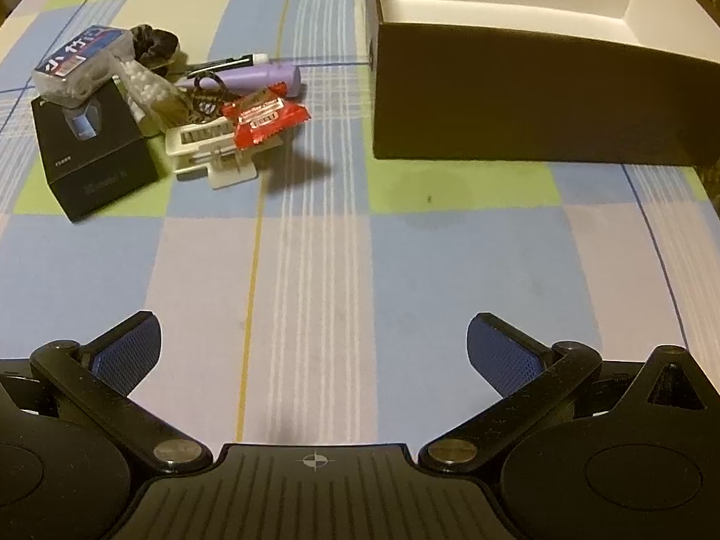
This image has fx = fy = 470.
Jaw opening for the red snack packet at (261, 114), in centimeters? 4 centimeters.
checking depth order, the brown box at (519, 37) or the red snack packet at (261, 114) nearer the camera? The brown box.
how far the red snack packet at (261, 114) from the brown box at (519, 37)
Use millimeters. 172 millimeters.
